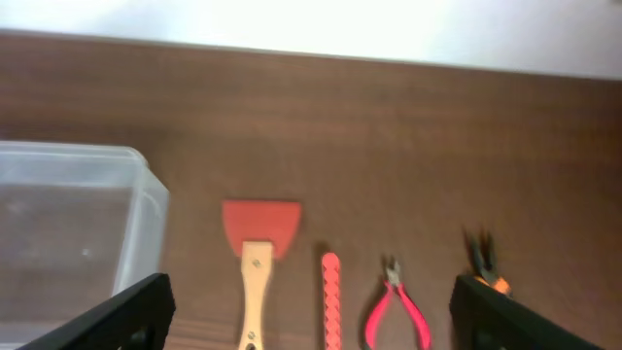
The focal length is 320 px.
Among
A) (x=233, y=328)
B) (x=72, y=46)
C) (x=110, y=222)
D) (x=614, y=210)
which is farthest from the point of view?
(x=72, y=46)

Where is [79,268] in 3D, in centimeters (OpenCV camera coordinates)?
(-27.0, 11.2, 36.8)

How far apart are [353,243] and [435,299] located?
0.381ft

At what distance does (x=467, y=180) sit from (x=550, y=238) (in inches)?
4.88

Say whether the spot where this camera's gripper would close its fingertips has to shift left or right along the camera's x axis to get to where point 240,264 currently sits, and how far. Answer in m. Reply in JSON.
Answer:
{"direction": "left", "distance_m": 0.081}

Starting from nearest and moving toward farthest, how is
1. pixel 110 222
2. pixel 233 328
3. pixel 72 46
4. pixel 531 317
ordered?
pixel 531 317 → pixel 233 328 → pixel 110 222 → pixel 72 46

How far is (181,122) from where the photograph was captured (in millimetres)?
444

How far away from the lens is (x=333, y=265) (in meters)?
0.36

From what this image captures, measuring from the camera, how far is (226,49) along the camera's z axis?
0.49 m

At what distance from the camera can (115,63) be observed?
0.47 metres

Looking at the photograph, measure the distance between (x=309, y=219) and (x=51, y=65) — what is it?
450 mm

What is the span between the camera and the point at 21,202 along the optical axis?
1.287 feet

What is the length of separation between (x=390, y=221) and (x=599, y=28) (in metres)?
0.37

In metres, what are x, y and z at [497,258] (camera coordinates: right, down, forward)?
(0.237, 0.106, 0.392)

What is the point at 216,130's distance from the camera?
44.1 cm

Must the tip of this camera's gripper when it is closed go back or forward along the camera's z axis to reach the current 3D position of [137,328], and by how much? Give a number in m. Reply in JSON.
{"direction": "back", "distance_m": 0.017}

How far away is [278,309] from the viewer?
0.36 meters

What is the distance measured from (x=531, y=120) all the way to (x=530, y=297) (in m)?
0.26

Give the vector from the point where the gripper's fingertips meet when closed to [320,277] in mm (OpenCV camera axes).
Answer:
(15, 89, 281)

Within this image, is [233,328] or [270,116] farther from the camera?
[270,116]

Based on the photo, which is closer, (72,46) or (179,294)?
(179,294)

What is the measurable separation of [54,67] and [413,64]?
546mm

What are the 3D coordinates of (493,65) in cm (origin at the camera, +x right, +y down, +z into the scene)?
(29.1, -17.0, 49.2)

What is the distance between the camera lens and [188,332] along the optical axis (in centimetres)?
35.0

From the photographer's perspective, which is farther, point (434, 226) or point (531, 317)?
point (434, 226)

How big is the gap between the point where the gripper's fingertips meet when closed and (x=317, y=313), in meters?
0.29

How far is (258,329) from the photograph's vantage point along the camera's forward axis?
1.114 feet
